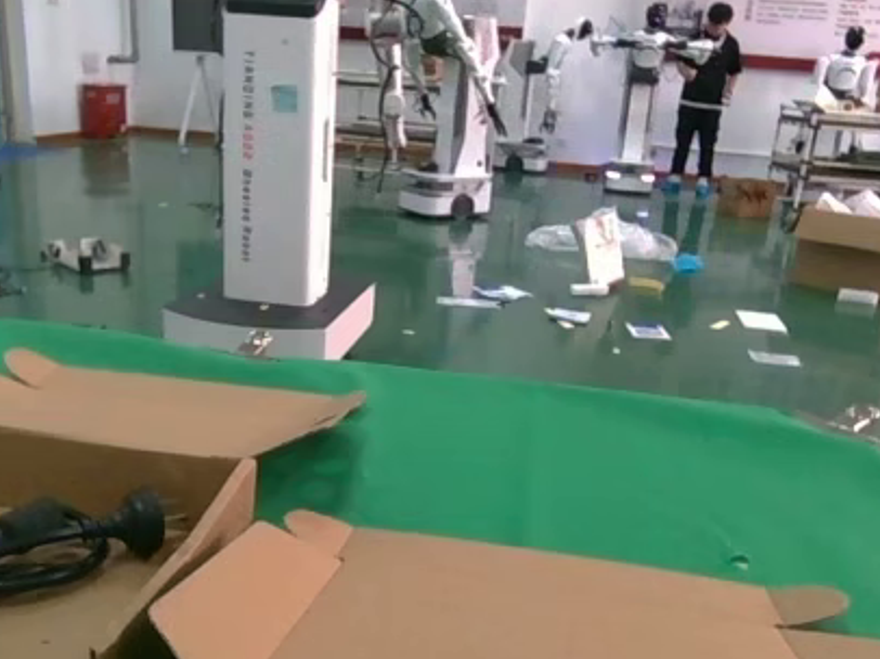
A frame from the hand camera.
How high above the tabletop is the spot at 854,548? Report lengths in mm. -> 0mm.
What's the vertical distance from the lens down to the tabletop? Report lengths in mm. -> 261mm.
